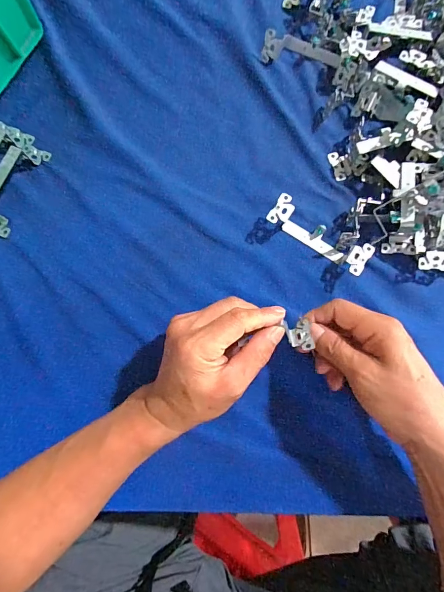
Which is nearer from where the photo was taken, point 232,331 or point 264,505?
point 232,331

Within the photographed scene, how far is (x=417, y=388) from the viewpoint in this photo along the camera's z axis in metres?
0.25

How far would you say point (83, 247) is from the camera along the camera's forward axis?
365mm

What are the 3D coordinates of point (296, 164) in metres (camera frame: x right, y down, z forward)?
(0.082, -0.144, 0.374)

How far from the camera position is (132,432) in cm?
28.0

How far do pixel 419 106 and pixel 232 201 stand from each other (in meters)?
0.20

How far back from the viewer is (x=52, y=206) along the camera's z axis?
369mm

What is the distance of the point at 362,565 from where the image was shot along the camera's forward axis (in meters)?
0.38

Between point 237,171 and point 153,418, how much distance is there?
0.872ft

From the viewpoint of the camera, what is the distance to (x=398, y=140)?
1.119 ft

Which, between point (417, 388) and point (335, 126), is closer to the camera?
point (417, 388)

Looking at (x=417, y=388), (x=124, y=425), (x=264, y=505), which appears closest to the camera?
(x=417, y=388)

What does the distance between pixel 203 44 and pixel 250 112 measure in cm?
10.4

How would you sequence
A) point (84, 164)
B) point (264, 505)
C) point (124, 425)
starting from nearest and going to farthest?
1. point (124, 425)
2. point (264, 505)
3. point (84, 164)

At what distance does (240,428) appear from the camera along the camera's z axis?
13.31 inches

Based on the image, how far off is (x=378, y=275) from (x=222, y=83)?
27.7 centimetres

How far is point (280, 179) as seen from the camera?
0.37 meters

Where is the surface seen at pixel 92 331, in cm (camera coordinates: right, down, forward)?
(-13.4, 3.7, 35.2)

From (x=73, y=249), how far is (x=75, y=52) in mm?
237

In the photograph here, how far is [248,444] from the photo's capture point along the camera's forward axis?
33.8 cm

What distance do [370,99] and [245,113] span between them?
133mm

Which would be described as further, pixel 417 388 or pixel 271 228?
pixel 271 228

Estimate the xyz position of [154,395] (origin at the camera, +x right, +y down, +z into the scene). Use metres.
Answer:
(-0.057, 0.084, 0.287)
